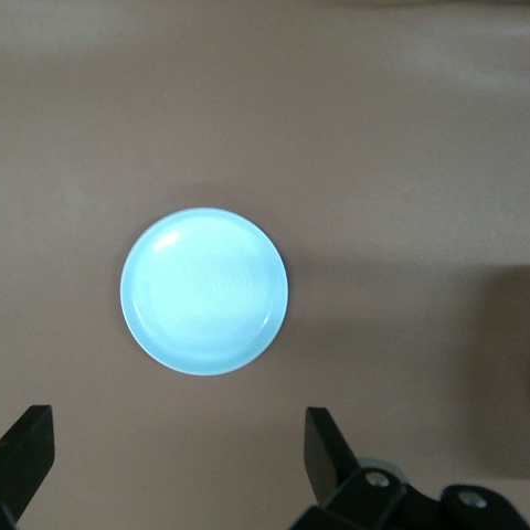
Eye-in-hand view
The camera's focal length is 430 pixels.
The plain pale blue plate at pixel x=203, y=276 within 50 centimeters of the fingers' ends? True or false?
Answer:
True
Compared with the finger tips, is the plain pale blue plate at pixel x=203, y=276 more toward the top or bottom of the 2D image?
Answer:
Top
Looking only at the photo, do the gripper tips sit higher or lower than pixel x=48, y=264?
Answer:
Lower
